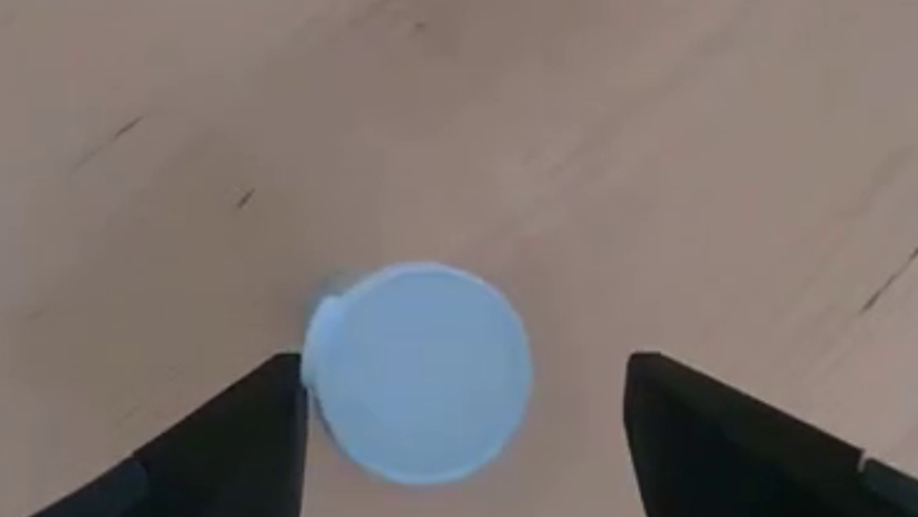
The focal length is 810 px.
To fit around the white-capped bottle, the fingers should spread 2.6 cm.
